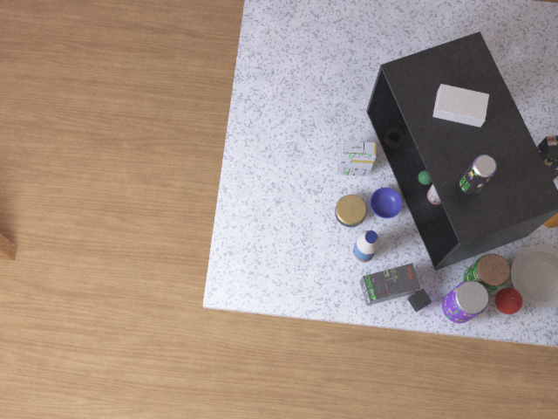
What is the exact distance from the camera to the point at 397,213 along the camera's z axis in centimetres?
213.2

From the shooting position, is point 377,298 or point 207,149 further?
point 207,149

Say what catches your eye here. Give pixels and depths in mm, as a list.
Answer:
- can [478,174]: 1754 mm
- bottle [365,246]: 1991 mm

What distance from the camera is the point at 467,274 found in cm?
206.4

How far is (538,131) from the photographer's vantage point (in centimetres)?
223.7

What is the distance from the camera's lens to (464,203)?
73.66 inches

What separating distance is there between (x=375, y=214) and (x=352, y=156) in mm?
185

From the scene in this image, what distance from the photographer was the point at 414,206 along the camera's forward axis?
2160mm

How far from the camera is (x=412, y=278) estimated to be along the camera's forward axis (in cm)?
203.4

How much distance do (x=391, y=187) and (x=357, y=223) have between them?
0.154 m

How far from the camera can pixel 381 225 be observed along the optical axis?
2.151m

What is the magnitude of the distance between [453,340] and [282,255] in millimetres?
988

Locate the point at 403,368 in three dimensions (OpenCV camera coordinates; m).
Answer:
(0.435, 0.557, 2.790)

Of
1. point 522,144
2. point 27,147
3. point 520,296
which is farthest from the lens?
point 27,147

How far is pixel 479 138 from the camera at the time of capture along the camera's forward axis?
6.293ft

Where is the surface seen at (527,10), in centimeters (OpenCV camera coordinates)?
(73.2, -58.6, 234.5)

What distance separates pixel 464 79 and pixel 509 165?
9.49 inches

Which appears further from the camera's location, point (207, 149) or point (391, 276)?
point (207, 149)
